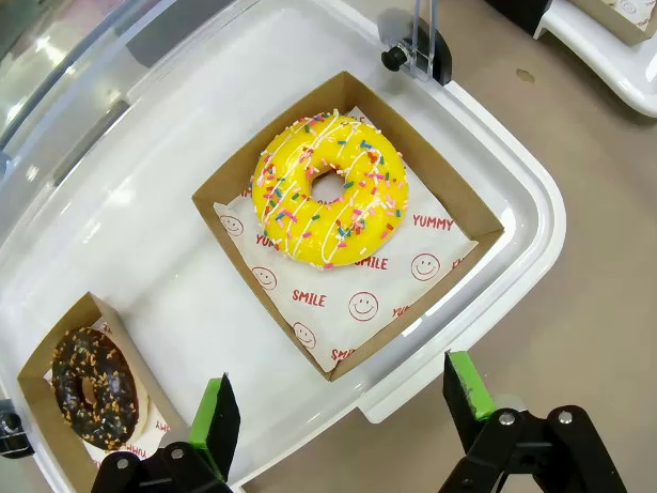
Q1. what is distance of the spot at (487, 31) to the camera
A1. Approx. 25.9 cm

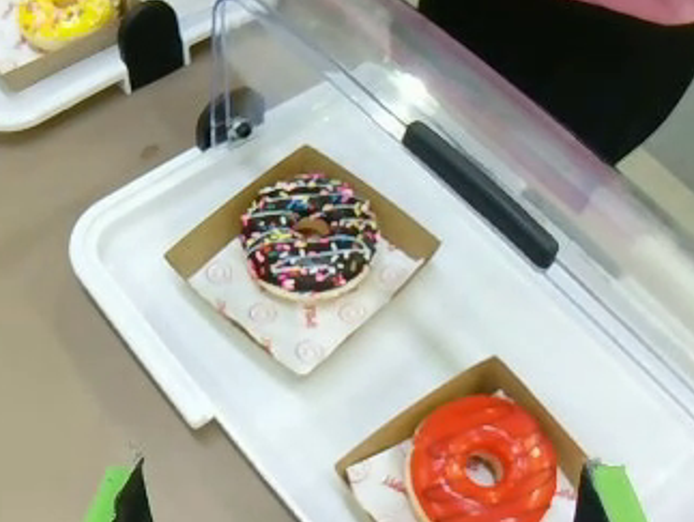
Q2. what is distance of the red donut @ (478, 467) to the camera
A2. Approx. 45.1 cm

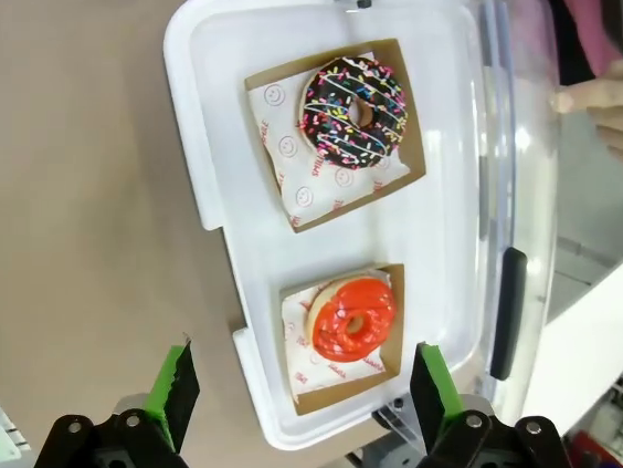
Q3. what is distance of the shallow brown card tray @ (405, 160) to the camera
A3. Approx. 36.1 cm

